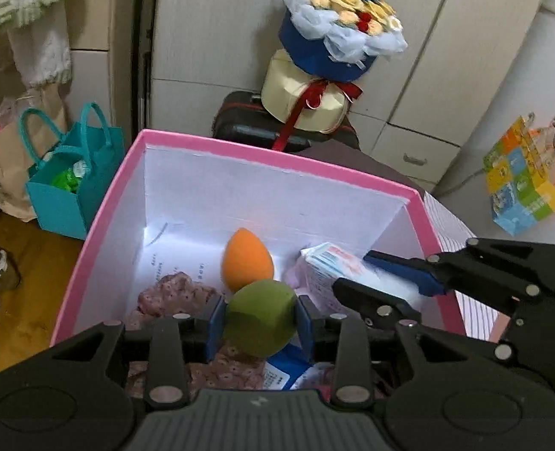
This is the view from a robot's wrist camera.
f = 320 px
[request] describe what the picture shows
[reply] A black gripper holds a rounded green object over a white bin with a pink rim that has several items inside, with a wrapped bouquet and a teal tote in the background.
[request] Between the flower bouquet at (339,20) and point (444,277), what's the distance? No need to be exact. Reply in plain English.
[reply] Straight line: 0.48 m.
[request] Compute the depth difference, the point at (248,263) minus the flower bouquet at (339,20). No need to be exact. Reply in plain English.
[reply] Roughly -0.22 m.
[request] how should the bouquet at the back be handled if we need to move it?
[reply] Lift it gently by its base and avoid squeezing the flowers or the wrapping.
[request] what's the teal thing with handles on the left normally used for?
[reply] It looks like a small tote or basket, used for carrying things around.
